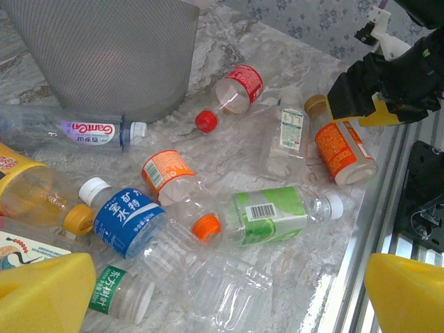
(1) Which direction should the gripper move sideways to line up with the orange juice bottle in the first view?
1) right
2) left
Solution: 2)
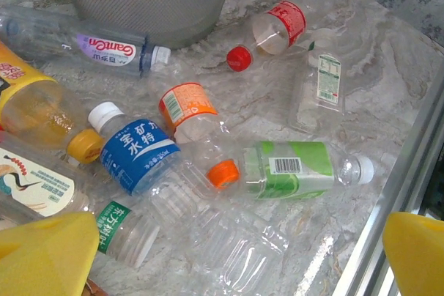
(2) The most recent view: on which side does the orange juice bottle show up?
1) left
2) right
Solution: 1)
